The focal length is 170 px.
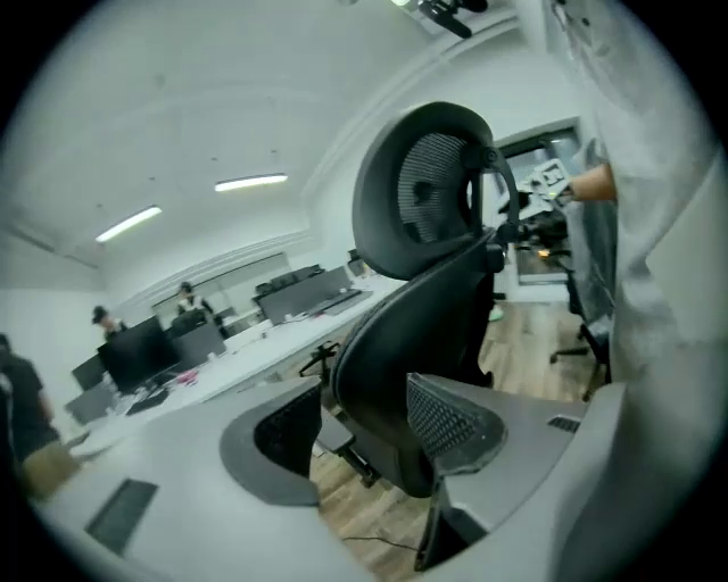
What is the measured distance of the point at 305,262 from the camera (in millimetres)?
4654

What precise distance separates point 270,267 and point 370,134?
3.788m

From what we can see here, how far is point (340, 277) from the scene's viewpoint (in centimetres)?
165.3

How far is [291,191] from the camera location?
398.2 centimetres

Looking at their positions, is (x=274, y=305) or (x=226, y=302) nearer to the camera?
(x=274, y=305)

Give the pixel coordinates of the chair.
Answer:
(421, 331)

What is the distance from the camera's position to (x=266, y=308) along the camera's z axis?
126.9 cm

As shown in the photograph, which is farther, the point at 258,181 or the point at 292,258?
the point at 292,258

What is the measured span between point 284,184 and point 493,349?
17.194 feet

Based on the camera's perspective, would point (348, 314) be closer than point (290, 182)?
Yes

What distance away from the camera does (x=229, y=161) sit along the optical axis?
2151mm

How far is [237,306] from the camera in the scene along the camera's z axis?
3727 mm

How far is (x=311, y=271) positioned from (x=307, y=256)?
87.8cm

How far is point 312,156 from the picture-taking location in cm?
308.3

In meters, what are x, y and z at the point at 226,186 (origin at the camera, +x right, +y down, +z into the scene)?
(-2.218, -1.718, 2.076)

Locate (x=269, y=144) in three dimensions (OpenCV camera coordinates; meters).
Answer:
(-1.697, -2.645, 2.262)

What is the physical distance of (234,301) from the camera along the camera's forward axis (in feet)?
12.132

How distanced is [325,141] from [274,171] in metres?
1.278
